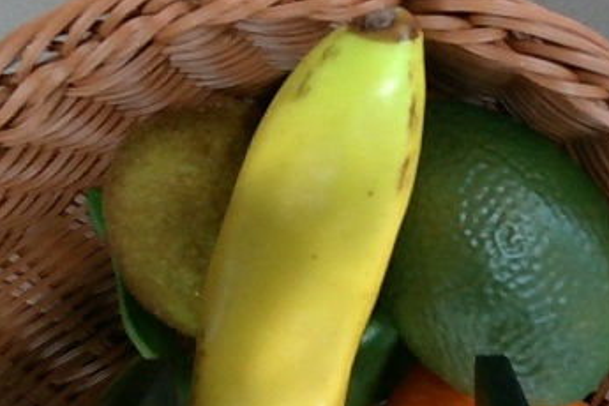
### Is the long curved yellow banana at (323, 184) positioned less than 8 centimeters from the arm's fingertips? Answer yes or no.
Yes

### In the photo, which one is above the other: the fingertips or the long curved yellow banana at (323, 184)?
The long curved yellow banana at (323, 184)

